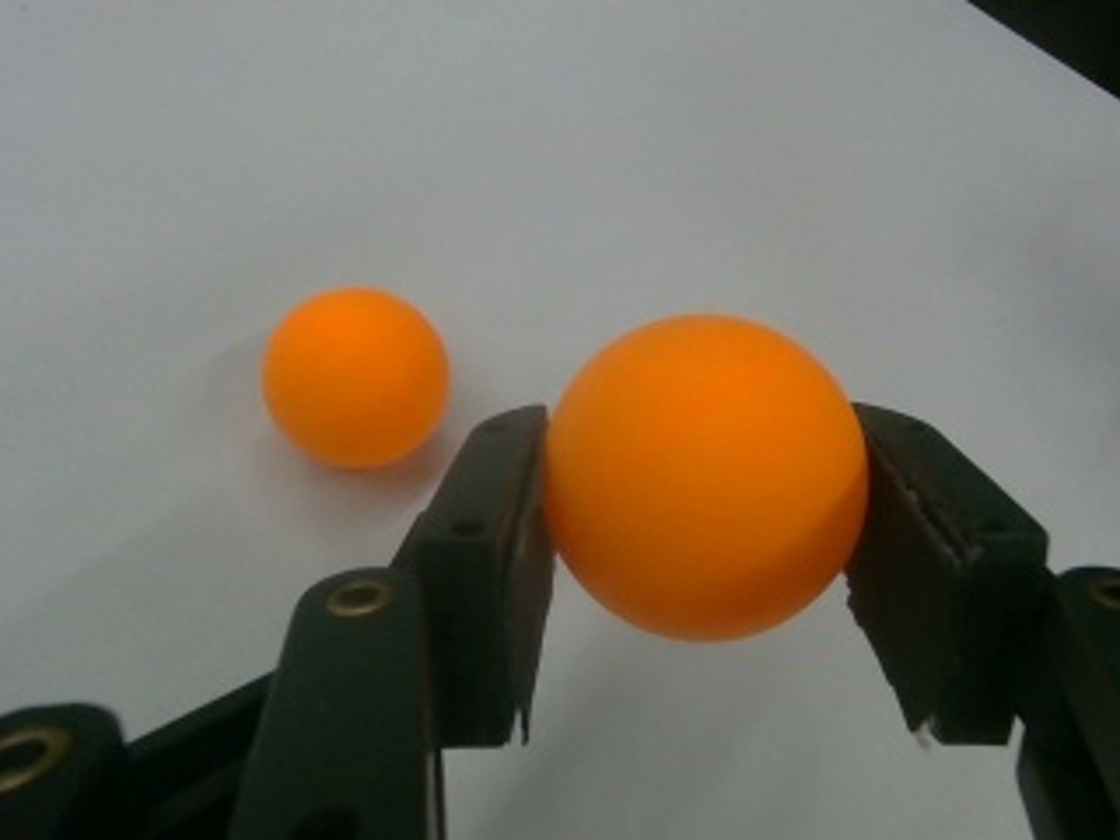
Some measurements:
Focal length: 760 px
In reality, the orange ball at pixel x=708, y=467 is 3.4 centimetres wide.
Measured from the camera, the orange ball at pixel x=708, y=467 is 7.0 centimetres away.
